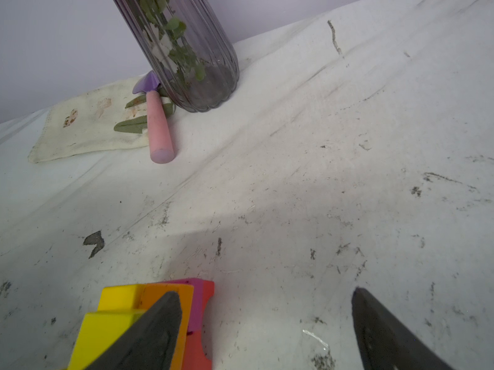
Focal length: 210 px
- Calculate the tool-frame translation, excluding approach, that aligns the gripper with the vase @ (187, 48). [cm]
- 7.4 centimeters left and 10.4 centimeters up
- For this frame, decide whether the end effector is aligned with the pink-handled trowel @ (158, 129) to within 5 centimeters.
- no
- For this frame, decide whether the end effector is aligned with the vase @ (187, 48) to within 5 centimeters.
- no
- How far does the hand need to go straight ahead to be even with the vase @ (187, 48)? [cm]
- about 18.9 centimeters
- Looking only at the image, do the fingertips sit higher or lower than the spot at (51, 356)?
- higher
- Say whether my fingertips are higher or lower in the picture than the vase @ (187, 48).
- lower
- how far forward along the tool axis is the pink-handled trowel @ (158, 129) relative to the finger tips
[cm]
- about 19.1 centimeters
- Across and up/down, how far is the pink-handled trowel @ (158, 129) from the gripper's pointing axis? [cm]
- 12.2 centimeters left and 2.5 centimeters up
